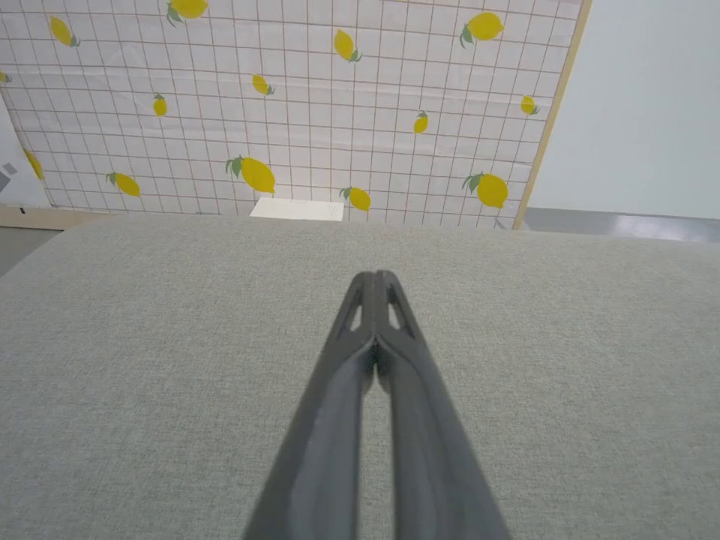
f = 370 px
Question: So how far away from us is the spot at [49, 466] in this picture? (in inches)
Answer: 7.7 in

Question: distance camera the spot at [73, 286]
(in inches)
Answer: 12.5 in

Question: depth from camera for the spot at [102, 322]
(in inches)
Answer: 11.1 in

Question: is the spot at [368, 157] behind the spot at [533, 307] depth-wise
Answer: yes

Question: Looking at this photo, what's the depth of the spot at [567, 398]? (in inches)
Answer: 9.5 in

Question: Q: distance between the spot at [368, 157] and the spot at [265, 463]? (in inches)
Answer: 29.6 in

Question: distance camera the spot at [265, 463]
(in inches)
Answer: 8.0 in

